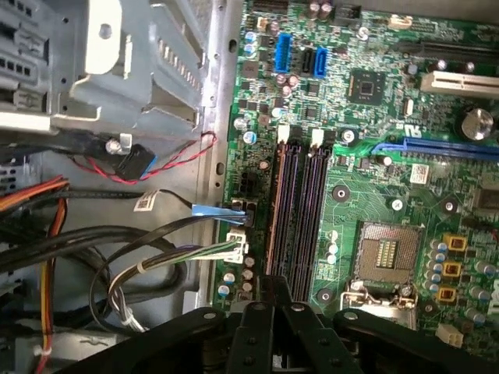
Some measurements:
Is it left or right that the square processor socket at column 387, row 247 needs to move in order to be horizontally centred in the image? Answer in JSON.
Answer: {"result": "left"}
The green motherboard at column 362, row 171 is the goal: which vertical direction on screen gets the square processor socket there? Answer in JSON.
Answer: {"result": "up"}
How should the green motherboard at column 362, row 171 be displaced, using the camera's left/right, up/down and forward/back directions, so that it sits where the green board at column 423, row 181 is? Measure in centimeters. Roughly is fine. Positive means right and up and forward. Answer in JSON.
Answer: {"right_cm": 4, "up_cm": -1, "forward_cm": 0}
